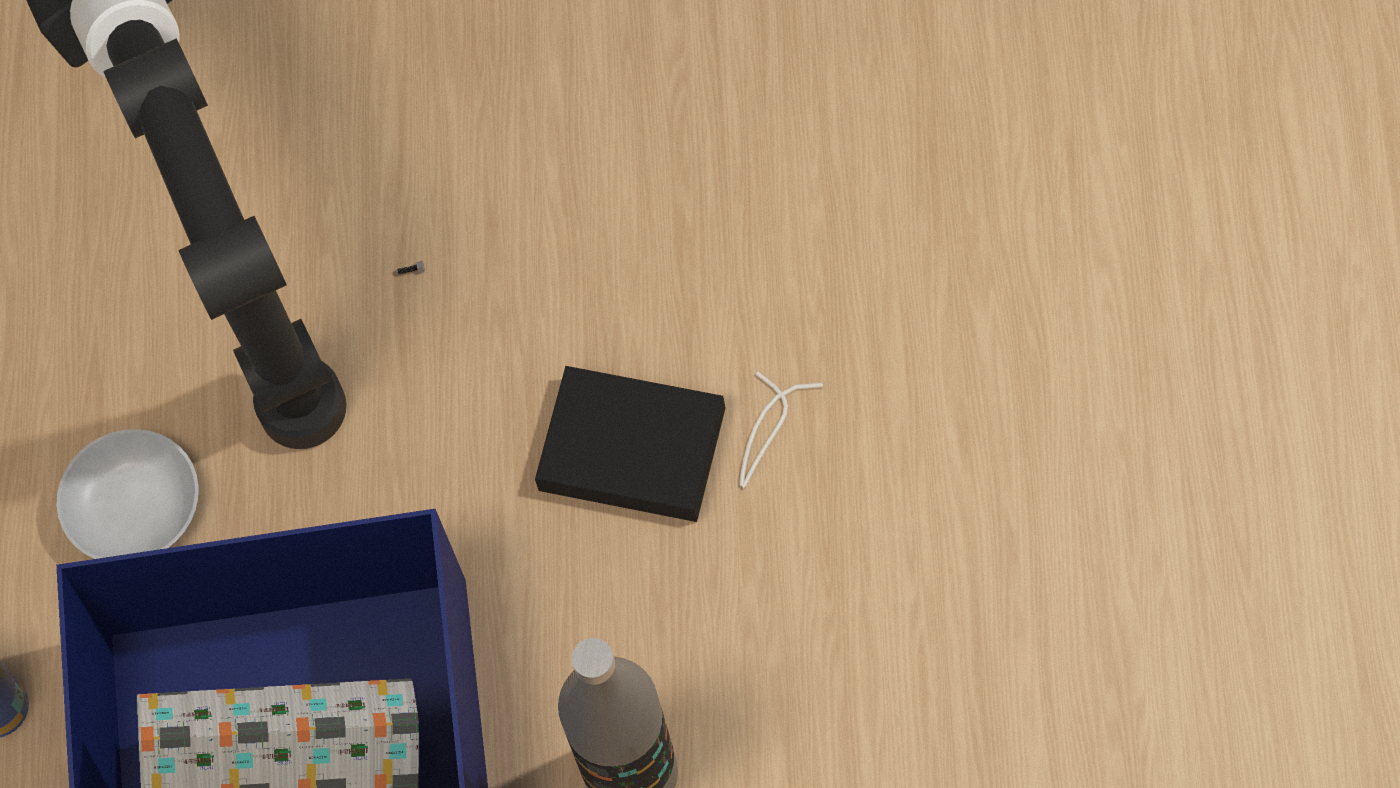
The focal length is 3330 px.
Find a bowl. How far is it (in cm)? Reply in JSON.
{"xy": [127, 494], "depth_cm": 279.7}
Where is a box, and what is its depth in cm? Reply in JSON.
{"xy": [630, 443], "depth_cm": 275.3}
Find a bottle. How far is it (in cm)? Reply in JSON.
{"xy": [615, 721], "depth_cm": 246.7}
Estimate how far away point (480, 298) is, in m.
2.85
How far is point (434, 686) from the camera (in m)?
2.71
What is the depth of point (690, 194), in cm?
286.9
